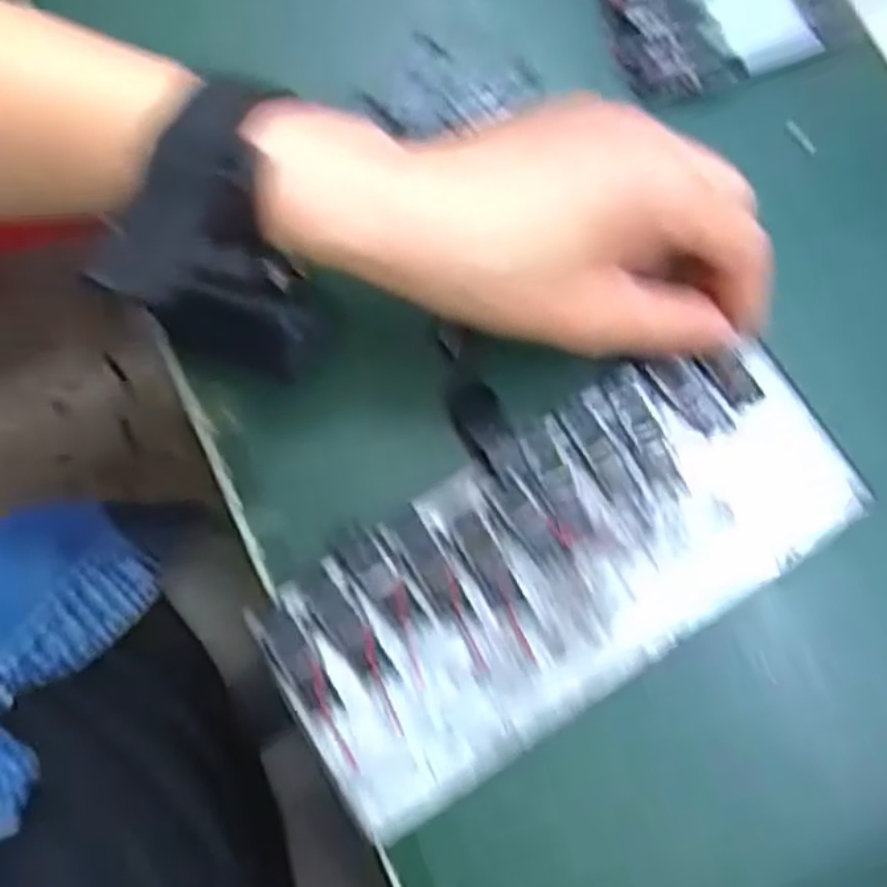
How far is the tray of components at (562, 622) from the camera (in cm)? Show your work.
Opposite edges: (307, 735), (798, 394)
Real size ~ 20.1 cm
Size in pixels = sqrt((798 - 307)**2 + (735 - 394)**2) = 598 px
Focal length ~ 910 px
Depth = focal length * real size / size in pixels = 910 * 20.1 / 598 = 30.6 cm
